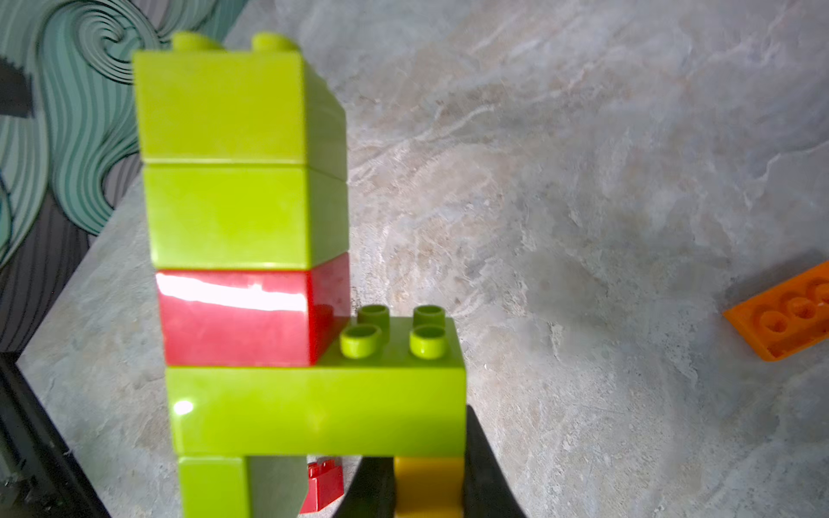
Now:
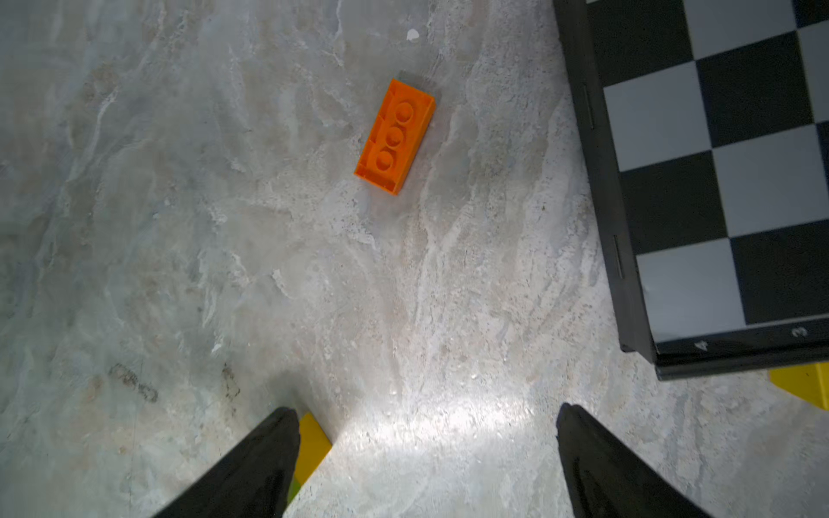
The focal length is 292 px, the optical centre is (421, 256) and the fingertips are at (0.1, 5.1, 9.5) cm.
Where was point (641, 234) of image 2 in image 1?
out of view
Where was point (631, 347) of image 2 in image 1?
out of view
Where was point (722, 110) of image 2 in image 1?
out of view
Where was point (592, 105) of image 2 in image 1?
out of view
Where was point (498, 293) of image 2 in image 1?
out of view
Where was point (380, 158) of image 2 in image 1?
[774, 316]
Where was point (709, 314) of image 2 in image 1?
out of view
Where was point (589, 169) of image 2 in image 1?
out of view
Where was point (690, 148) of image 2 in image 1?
out of view
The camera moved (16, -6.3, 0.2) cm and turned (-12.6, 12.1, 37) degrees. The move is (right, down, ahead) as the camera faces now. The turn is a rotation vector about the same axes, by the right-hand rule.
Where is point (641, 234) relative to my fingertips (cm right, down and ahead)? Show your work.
In image 1: out of view, so can't triangulate
Estimated depth: about 14.7 cm
Right of the camera = (x - centre x) * depth / focal length = (641 - 421) * 14.7 / 292 = 11.1 cm
Down from the camera = (y - centre y) * depth / focal length = (234 - 256) * 14.7 / 292 = -1.1 cm
Offset = (right, down, depth) - fingertips = (11.1, -1.1, 14.7) - (0.1, 5.1, 9.5) = (11.0, -6.2, 5.2) cm
Would the fingertips close on that exact spot? no
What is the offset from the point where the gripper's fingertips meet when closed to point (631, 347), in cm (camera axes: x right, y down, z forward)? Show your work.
In image 1: out of view, so can't triangulate
Estimated depth: about 17.1 cm
Right of the camera: about 12.3 cm
Down from the camera: about 5.0 cm
Offset = (right, down, depth) - fingertips = (12.3, 5.0, 17.1) - (0.1, 5.1, 9.5) = (12.2, -0.1, 7.6) cm
Would the fingertips close on that exact spot? no
